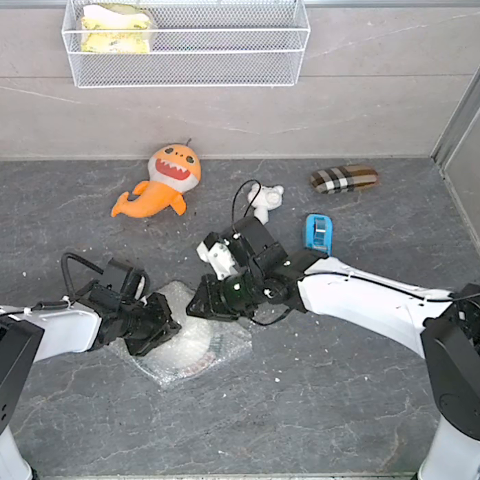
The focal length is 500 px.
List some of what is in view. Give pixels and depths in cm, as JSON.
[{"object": "plaid brown pouch", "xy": [337, 178], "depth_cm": 114.4}, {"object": "orange shark plush toy", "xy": [173, 169], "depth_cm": 109.5}]
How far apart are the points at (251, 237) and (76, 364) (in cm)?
42.2
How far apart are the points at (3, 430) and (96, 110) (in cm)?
79.8
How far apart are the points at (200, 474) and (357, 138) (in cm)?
83.3
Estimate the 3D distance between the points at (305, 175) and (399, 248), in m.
0.27
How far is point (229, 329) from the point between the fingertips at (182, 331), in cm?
8.6
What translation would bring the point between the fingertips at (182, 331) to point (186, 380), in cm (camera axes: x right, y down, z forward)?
0.6, 6.9, -6.0
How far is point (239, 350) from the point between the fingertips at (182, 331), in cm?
10.8
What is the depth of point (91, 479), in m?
0.80
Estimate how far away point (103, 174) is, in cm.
120.5
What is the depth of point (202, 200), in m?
1.15
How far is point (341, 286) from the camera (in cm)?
60.0
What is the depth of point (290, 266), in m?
0.67
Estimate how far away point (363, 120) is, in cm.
117.7
